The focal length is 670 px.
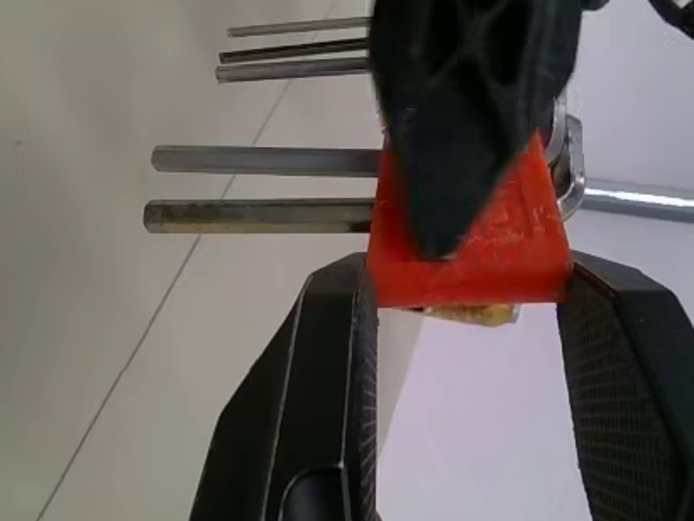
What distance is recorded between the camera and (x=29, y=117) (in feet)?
0.73

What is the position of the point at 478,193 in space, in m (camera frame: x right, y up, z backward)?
(0.017, 0.008, -0.084)

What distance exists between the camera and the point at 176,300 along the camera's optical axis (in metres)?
0.32

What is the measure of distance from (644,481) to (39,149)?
21.8 cm

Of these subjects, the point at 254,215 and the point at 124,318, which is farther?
the point at 124,318

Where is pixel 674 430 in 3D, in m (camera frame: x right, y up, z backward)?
(0.030, -0.015, -0.060)

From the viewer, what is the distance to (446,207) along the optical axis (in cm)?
8.5

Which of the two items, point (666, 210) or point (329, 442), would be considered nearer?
point (329, 442)

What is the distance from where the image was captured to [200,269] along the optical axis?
334 mm

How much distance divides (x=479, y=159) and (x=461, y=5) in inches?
0.71

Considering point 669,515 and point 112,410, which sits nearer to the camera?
point 669,515

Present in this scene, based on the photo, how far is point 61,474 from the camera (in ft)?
0.85

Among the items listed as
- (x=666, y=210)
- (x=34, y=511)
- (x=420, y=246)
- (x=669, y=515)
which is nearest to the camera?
(x=669, y=515)

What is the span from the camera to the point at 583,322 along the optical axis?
0.08 meters

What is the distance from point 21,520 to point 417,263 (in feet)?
0.72

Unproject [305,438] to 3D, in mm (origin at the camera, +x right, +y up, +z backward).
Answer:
(-4, -17, -63)

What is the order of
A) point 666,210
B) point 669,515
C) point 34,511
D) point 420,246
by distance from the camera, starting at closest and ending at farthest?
point 669,515 < point 420,246 < point 34,511 < point 666,210

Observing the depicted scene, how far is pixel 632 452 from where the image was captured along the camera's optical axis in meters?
0.07

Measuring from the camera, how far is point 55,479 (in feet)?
0.85

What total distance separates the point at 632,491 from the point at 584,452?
0.01 m

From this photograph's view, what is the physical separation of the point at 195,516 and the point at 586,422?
48 millimetres

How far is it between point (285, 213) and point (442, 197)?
34mm

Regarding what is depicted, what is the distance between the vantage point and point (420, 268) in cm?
8.9
